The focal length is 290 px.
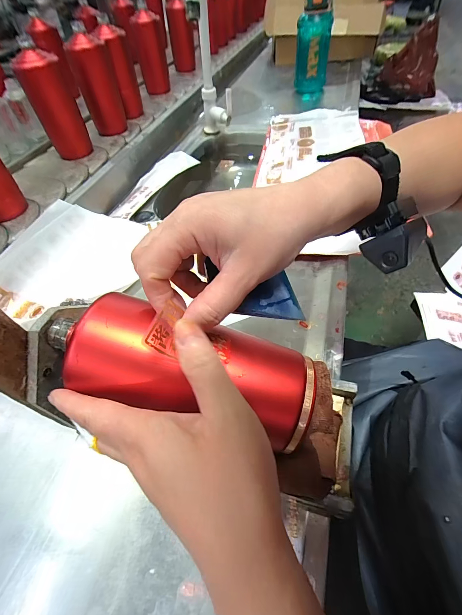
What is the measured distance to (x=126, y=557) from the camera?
227mm

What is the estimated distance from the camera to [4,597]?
0.729 feet

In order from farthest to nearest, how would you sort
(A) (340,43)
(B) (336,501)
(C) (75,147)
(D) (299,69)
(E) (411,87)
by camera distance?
(E) (411,87)
(A) (340,43)
(D) (299,69)
(C) (75,147)
(B) (336,501)

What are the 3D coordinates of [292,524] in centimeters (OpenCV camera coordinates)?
(4.9, 17.3, 22.9)

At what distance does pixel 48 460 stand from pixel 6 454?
0.158 feet

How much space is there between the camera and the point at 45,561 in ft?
0.758

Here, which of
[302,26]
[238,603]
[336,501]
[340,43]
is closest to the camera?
[238,603]

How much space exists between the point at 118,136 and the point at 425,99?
159.2cm

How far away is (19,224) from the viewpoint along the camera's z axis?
487 mm

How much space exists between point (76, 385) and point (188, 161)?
601 millimetres

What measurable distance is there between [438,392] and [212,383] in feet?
0.758

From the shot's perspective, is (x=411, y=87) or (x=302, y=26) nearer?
(x=302, y=26)

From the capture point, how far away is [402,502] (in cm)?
23.7

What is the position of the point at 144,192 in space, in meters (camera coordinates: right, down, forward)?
(-0.171, -0.227, 0.567)

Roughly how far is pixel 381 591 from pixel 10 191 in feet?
2.278

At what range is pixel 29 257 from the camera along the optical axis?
437 mm

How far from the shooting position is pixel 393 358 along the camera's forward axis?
1.186 ft

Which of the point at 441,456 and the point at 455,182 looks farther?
the point at 455,182

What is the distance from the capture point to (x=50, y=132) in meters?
0.604

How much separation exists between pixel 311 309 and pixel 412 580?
25.1 cm

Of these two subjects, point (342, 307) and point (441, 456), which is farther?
point (342, 307)

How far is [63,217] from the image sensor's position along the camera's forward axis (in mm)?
483

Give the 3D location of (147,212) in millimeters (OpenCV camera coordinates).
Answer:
(-155, -176, 533)
